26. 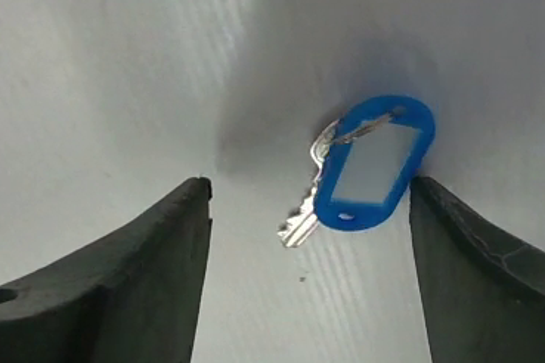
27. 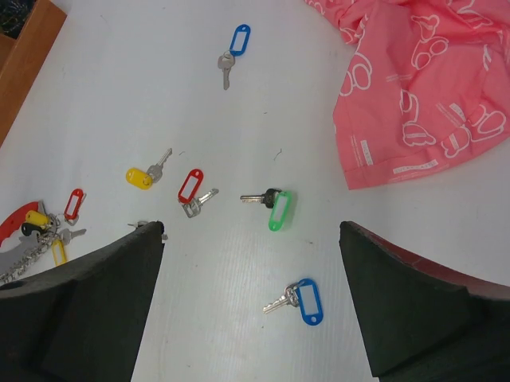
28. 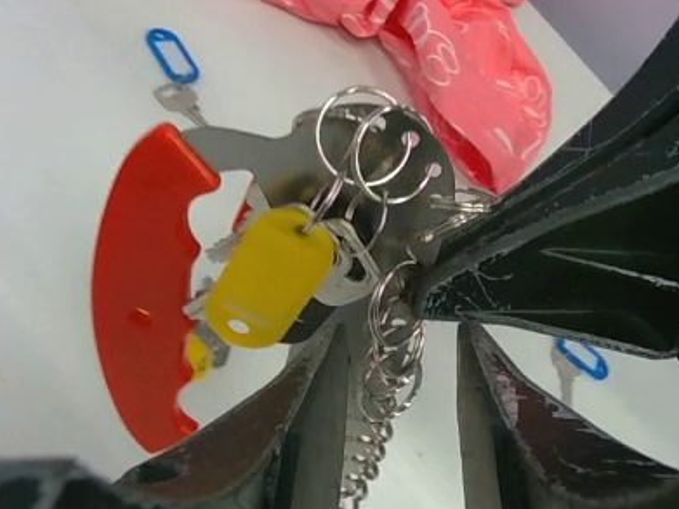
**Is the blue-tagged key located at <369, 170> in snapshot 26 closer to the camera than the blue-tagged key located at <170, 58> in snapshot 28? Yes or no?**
yes

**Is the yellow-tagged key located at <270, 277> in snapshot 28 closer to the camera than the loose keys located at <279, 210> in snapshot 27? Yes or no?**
yes

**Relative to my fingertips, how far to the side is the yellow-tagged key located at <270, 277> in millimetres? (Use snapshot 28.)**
left by 31

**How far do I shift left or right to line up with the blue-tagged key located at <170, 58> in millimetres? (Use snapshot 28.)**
left by 151

